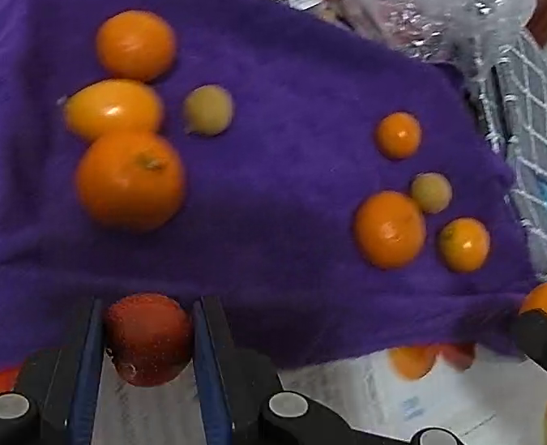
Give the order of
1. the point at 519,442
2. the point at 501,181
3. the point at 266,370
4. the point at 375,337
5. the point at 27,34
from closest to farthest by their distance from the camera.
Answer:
1. the point at 266,370
2. the point at 27,34
3. the point at 375,337
4. the point at 519,442
5. the point at 501,181

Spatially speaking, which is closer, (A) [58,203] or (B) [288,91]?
(A) [58,203]

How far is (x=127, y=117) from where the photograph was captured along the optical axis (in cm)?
20.2

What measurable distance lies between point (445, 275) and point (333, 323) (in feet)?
0.441

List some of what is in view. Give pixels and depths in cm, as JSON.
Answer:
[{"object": "small dark red fruit", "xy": [149, 335], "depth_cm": 11.0}, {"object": "purple cloth", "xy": [284, 108], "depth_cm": 30.5}]

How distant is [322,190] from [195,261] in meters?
0.100

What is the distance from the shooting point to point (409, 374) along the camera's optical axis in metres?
0.256

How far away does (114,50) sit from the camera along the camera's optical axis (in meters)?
0.229

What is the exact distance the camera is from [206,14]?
0.949 feet

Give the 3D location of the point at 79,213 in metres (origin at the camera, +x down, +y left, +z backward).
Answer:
(-0.003, 0.079, -0.193)

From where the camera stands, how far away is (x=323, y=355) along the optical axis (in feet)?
0.712

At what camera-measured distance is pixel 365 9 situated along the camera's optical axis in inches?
15.21

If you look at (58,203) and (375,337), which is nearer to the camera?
(58,203)

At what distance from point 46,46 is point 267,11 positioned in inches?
6.06

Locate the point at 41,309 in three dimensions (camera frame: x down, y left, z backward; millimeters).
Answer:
(28, 70, -140)

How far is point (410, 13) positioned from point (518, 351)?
0.953 ft

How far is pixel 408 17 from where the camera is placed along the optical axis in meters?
0.411

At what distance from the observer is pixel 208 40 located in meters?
0.296
